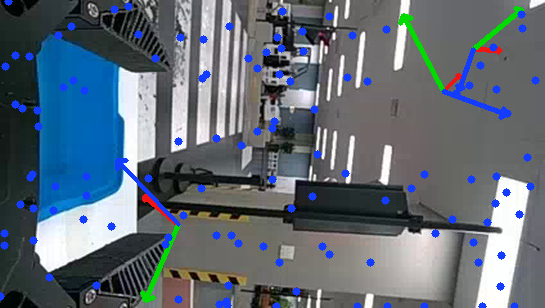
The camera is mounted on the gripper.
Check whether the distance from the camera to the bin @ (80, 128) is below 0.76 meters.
Yes

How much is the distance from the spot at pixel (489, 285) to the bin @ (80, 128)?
Around 2.71 meters

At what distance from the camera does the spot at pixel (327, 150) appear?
Around 9.74 meters

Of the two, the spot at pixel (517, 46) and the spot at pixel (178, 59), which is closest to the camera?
The spot at pixel (517, 46)

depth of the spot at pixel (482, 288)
Around 2.11 meters

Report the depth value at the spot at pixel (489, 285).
Around 2.05 meters

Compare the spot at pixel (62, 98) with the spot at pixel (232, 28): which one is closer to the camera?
The spot at pixel (62, 98)

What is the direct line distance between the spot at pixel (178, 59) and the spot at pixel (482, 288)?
Around 3.19 meters

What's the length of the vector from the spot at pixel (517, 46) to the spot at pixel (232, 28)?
Around 3.92 meters

